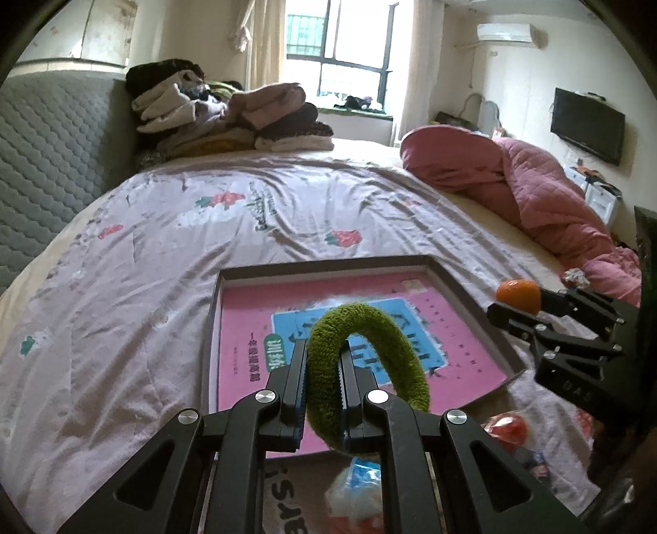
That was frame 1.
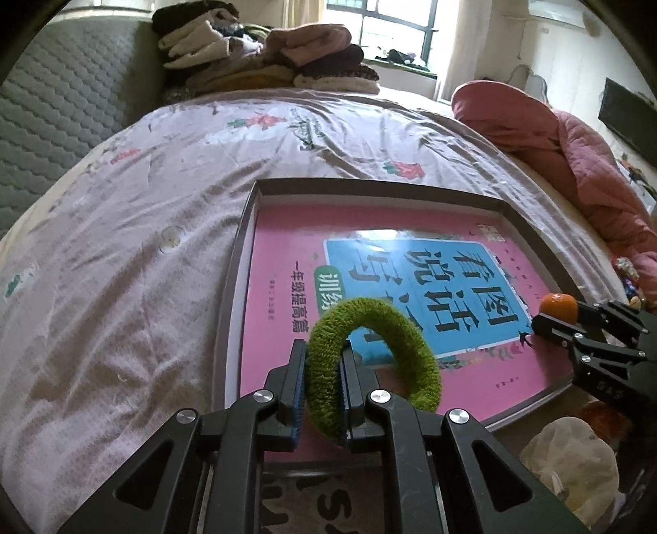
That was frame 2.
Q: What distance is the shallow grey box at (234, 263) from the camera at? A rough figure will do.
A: About 15 centimeters.
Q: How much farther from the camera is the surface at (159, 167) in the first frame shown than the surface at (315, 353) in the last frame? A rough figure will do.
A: 67 centimeters.
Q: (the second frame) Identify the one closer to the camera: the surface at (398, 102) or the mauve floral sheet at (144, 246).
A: The mauve floral sheet at (144, 246).
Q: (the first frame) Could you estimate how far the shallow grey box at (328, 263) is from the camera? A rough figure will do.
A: About 33 centimeters.
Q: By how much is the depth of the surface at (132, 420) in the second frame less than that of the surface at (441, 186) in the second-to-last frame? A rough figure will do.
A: 65 centimeters.
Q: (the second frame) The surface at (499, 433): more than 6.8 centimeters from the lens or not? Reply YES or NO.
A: YES.
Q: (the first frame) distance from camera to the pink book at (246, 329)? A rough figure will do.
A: About 26 centimeters.
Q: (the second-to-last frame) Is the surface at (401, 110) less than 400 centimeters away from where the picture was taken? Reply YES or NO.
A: YES.
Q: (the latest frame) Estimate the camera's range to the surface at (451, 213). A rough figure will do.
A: About 26 centimeters.
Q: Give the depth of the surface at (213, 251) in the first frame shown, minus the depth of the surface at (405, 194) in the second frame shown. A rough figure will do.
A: 12 centimeters.
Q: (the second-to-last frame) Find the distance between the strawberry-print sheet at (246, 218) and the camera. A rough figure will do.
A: About 45 centimeters.
